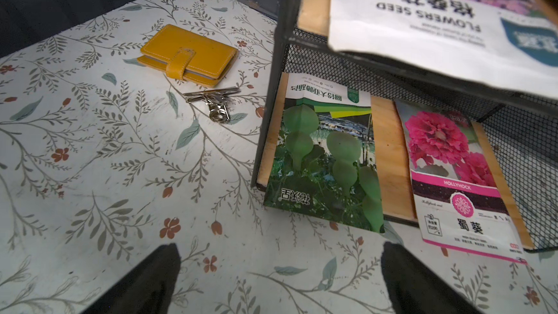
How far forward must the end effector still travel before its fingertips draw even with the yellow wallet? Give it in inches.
around 8.8 inches
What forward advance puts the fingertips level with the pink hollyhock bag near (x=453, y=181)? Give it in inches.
around 5.3 inches
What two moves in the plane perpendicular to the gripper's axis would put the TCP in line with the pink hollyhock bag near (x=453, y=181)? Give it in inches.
right by 7.9 inches, then down by 2.7 inches
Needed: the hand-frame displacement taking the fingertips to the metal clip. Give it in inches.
left by 3.1 inches, then up by 0.1 inches, then forward by 7.5 inches
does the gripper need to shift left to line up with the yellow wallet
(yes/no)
yes
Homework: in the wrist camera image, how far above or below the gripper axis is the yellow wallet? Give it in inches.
up by 1.8 inches
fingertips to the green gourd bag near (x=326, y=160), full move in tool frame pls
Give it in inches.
right by 2.1 inches, then down by 1.7 inches, then forward by 5.3 inches
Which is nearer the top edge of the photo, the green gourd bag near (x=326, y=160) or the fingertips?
the green gourd bag near (x=326, y=160)
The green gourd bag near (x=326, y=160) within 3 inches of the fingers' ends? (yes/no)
no
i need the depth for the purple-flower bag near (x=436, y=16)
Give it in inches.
around 3.5 inches
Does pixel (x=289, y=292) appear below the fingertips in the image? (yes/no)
yes
